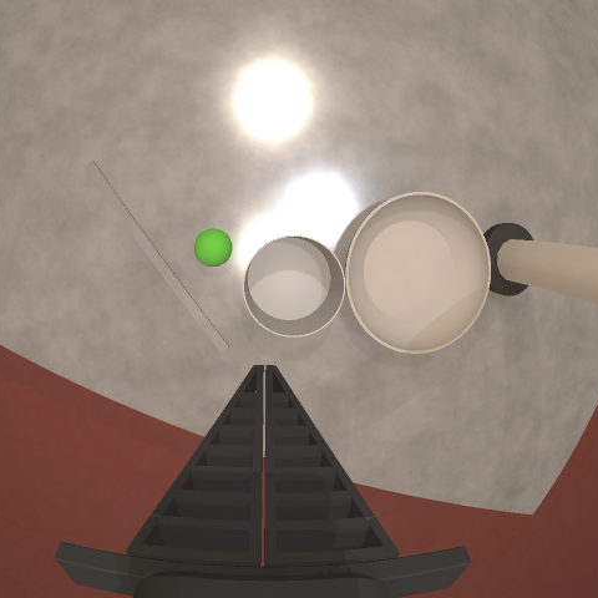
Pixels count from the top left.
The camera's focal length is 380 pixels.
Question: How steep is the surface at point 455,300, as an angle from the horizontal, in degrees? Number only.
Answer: 41

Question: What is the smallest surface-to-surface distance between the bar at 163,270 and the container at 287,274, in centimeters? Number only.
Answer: 5.3

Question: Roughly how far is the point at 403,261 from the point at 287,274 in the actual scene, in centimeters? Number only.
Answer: 13.2

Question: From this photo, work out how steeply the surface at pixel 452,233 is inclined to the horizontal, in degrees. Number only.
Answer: 41

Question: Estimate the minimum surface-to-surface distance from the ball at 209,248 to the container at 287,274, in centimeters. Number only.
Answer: 2.1

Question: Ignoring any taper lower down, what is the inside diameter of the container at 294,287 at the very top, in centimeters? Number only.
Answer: 9.2

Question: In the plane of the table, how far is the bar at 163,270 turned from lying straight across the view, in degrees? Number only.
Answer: 55

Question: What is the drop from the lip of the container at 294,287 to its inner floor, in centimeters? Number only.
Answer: 6.4

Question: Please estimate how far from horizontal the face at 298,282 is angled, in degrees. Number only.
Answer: 0

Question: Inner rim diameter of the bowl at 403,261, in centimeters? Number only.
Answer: 16.5

